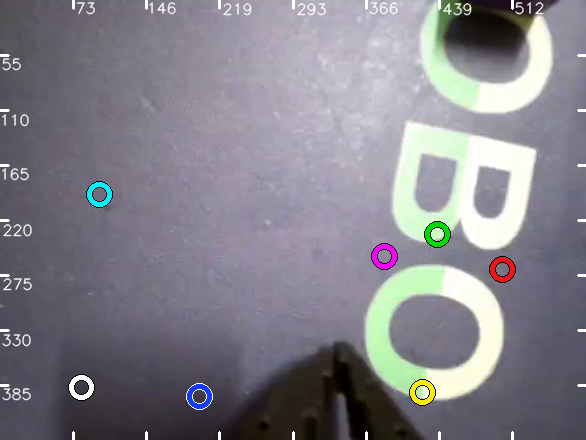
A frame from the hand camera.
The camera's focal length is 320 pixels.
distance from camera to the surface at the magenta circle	105 mm
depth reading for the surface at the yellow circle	107 mm
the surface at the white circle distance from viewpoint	96 mm
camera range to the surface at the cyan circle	97 mm
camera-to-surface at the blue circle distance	99 mm
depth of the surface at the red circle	110 mm
